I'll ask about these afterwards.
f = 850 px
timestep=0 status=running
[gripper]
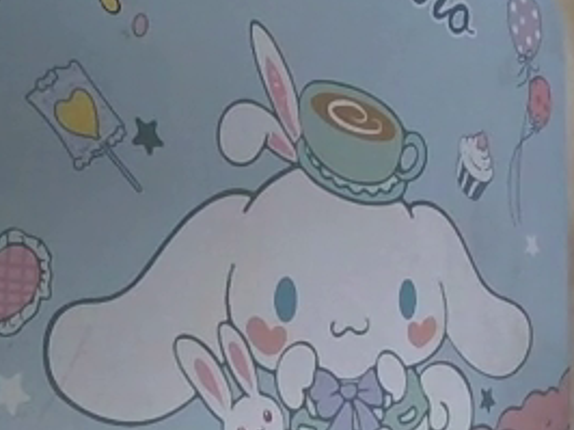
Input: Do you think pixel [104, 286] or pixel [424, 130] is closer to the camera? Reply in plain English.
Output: When pixel [104, 286] and pixel [424, 130] are compared by distance to the camera, the closer is pixel [104, 286].
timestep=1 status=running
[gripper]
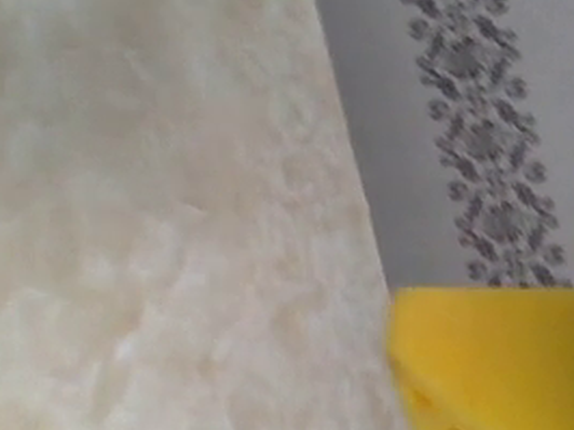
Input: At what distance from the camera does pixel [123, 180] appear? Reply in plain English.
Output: In camera coordinates, pixel [123, 180] has a depth of 12.6 inches.
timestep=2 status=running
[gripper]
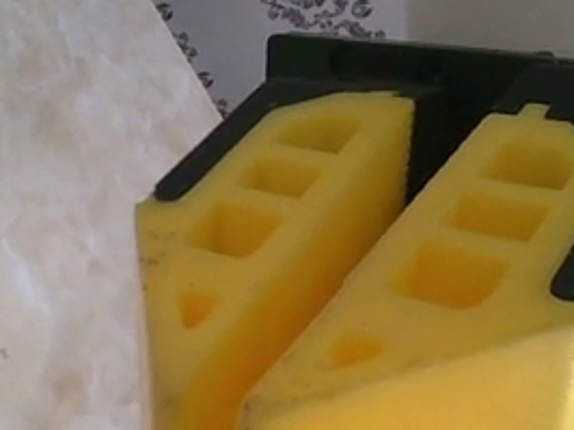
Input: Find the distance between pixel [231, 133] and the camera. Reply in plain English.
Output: Pixel [231, 133] has a depth from the camera of 4.8 inches.
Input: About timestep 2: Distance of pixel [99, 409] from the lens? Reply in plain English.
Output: The camera depth at pixel [99, 409] is 14.9 inches.
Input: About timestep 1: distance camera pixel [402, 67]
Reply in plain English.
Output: The distance between the lens and pixel [402, 67] is 24.8 inches.
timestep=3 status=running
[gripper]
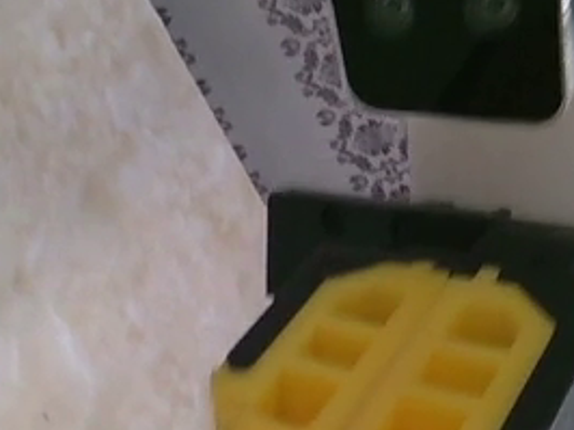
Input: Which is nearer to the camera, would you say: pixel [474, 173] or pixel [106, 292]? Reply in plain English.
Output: Comparing pixel [474, 173] with pixel [106, 292], the nearer to the camera is pixel [474, 173].
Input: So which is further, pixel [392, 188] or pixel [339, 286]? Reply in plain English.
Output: Checking pixel [392, 188] against pixel [339, 286], the farther from the camera turns out to be pixel [392, 188].
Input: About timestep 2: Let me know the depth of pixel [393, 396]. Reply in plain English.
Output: The camera is separated from pixel [393, 396] by 3.1 inches.
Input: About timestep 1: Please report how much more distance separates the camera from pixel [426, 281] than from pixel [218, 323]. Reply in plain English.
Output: Along the viewing axis, pixel [426, 281] lies beyond pixel [218, 323] by 11.1 inches.
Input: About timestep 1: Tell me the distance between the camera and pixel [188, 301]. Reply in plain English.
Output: The distance from the camera to pixel [188, 301] comes out to 13.5 inches.
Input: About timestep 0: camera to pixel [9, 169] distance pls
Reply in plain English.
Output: The camera sees pixel [9, 169] at a depth of 4.8 inches.
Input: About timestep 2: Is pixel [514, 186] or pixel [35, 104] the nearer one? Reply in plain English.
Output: Looking at pixel [514, 186] and pixel [35, 104], what sits nearer the lens is pixel [514, 186].
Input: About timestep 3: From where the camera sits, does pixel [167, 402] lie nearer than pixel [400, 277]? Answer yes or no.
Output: No.
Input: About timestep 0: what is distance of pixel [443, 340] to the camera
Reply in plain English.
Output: The range from the camera to pixel [443, 340] is 7.4 inches.
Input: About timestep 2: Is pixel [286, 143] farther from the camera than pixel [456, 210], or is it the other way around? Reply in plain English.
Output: Of pixel [286, 143] and pixel [456, 210], the one with the larger depth is pixel [286, 143].
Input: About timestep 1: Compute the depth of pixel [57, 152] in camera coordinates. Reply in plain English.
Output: Pixel [57, 152] is at a depth of 11.4 inches.
